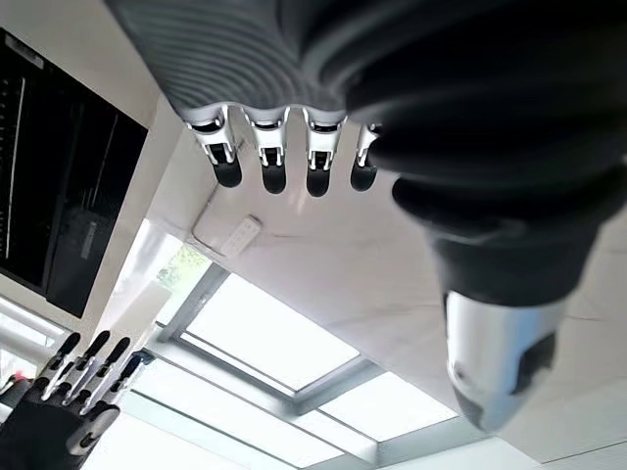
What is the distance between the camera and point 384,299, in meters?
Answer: Somewhere near 0.838 meters.
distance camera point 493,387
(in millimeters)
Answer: Depth: 103 millimeters.
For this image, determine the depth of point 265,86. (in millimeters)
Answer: Maybe 79 millimeters.
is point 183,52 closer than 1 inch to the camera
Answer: no
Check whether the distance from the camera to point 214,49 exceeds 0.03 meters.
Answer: yes
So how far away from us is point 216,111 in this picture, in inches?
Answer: Roughly 3.9 inches.
